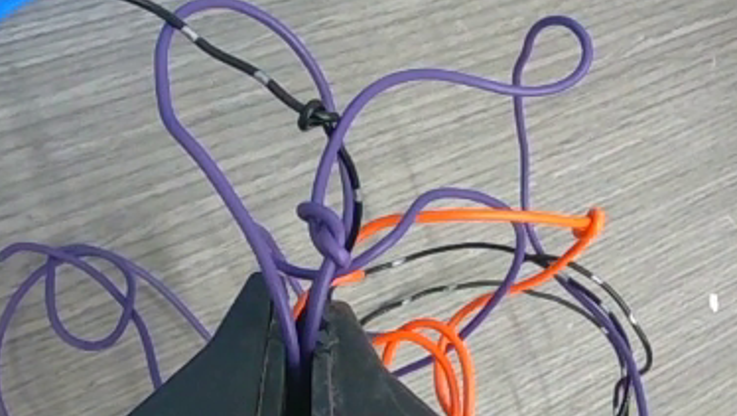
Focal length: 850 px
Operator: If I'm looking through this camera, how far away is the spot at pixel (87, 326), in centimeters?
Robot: 20.8 cm
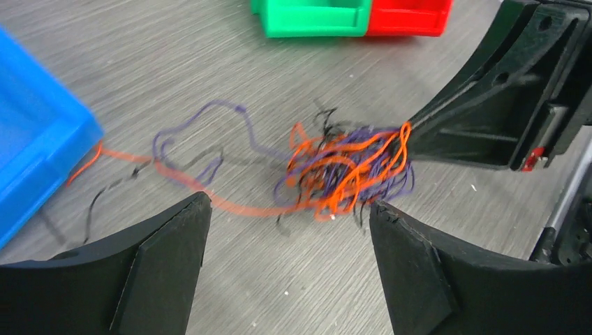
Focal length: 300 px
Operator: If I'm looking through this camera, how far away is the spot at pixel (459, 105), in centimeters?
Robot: 19.2 cm
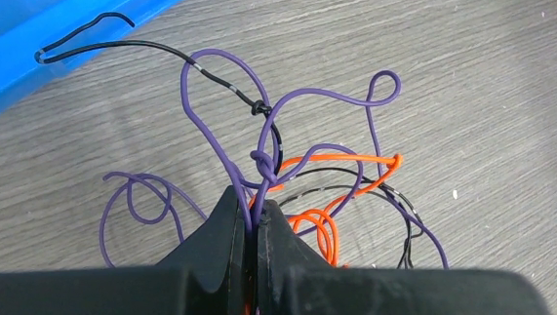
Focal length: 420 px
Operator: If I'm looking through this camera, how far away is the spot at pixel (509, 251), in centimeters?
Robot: 31.2 cm
